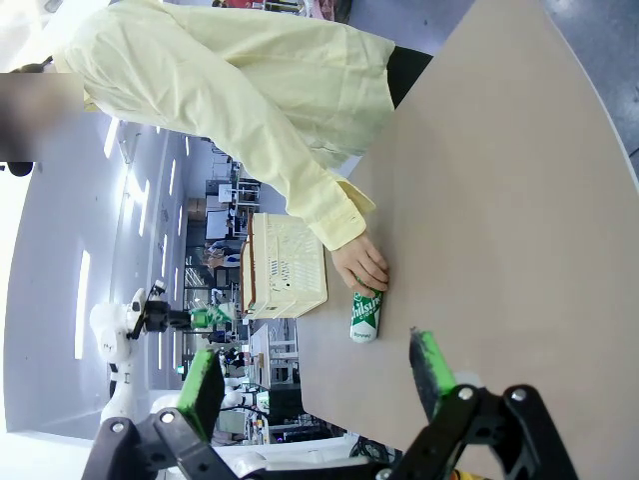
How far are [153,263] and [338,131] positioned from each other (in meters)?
4.847

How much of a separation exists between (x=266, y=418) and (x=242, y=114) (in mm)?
2928

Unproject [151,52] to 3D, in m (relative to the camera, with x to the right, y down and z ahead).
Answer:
(-0.288, -0.330, 0.501)

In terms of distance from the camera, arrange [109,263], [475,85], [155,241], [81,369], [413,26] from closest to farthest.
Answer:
[475,85], [413,26], [81,369], [109,263], [155,241]

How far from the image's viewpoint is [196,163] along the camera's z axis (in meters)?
4.993

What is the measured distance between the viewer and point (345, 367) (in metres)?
0.820

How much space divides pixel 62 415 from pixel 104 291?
68.02 inches

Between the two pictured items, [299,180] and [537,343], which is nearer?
[537,343]

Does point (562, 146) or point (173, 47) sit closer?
point (562, 146)

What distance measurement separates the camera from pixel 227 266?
5132 millimetres

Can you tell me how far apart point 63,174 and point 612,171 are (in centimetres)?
333.2

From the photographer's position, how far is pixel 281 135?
1.852 feet

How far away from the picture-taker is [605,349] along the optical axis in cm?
23.1

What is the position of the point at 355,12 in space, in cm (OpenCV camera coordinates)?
(30.8, -197.3, 256.8)

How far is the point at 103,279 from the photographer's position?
11.720ft

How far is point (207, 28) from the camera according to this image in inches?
21.84

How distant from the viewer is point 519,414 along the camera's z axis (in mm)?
84

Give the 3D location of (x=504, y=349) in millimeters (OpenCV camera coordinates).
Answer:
(211, 118, 358)

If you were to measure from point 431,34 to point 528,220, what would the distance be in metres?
1.672

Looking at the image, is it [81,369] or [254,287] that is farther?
[81,369]

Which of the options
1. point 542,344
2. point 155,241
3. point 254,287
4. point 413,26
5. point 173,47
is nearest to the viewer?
point 542,344

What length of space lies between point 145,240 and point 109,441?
17.733 feet

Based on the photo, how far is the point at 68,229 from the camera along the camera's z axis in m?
2.623
